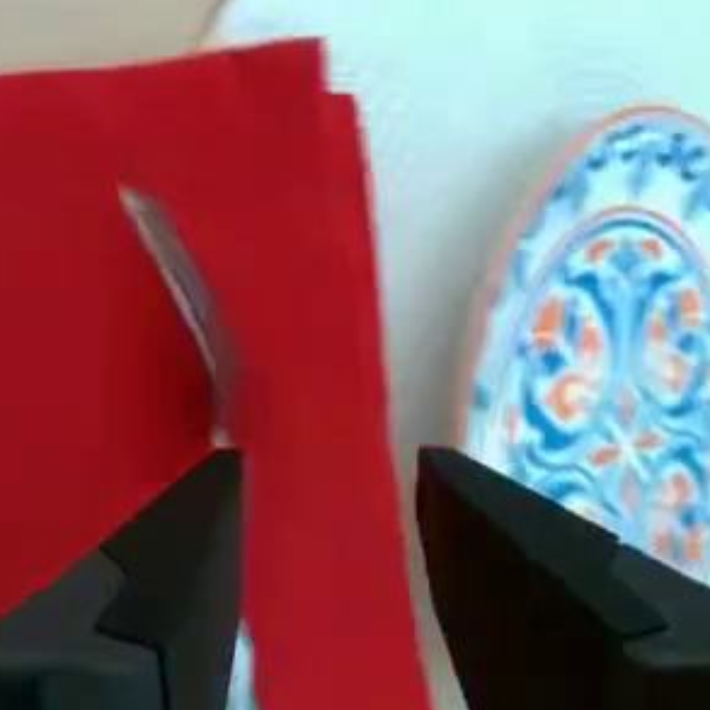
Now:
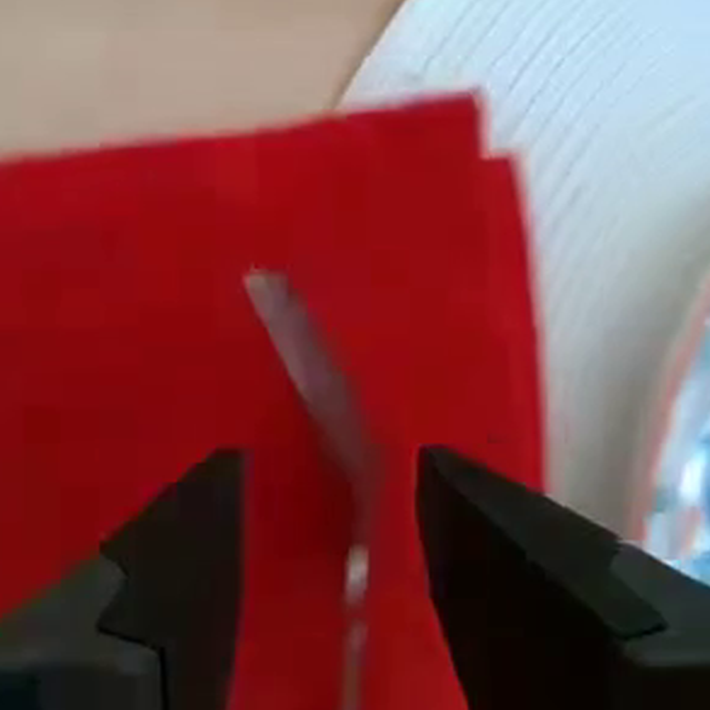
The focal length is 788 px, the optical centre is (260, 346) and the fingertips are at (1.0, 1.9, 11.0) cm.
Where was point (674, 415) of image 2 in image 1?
[493, 327]
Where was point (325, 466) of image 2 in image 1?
[190, 359]
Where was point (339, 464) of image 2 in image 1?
[206, 363]
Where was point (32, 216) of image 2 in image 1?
out of view
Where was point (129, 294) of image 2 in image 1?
[16, 210]
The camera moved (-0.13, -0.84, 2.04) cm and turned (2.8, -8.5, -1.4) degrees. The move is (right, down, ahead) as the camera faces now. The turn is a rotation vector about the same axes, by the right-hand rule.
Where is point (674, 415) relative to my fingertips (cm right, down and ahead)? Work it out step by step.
Same point in image 1: (493, 327)
Lens distortion: too large to triangulate
Estimated depth ≈ 16.6 cm
Right of the camera = (x − centre x) × depth / focal length = (674 − 260) × 16.6 / 788 = 8.7 cm
Down from the camera = (y − centre y) × depth / focal length = (415 − 346) × 16.6 / 788 = 1.5 cm
From the fingertips = (right, down, depth) − fingertips = (8.7, 1.5, 16.6) − (1.0, 1.9, 11.0) = (7.7, -0.4, 5.6) cm
Between the fingers? no
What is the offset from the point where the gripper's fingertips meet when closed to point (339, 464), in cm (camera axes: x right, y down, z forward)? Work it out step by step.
Same point in image 1: (206, 363)
Lens distortion: small
Corrected for the turn = (206, 363) rotated by (-2.8, 8.5, 1.4) degrees = (322, 402)
Parallax in y = 402 − 464 = -62 px
Pixels from centre = 402 − 346 = 56 px
Depth = (focal length × move down − pixels from centre × move ahead) / parallax = (788 × (-0.84) − 56 × 2.04) / (-62) = (-661.92 − 114.24) / (-62) = -776.16 / (-62) = 12.5 cm
Right of the camera = (x − centre x) × depth / focal length = (339 − 260) × 12.5 / 788 = 1.3 cm
Down from the camera = (y − centre y) × depth / focal length = (464 − 346) × 12.5 / 788 = 1.9 cm
From the fingertips = (right, down, depth) − fingertips = (1.3, 1.9, 12.5) − (1.0, 1.9, 11.0) = (0.3, 0.0, 1.5) cm
Between the fingers? maybe
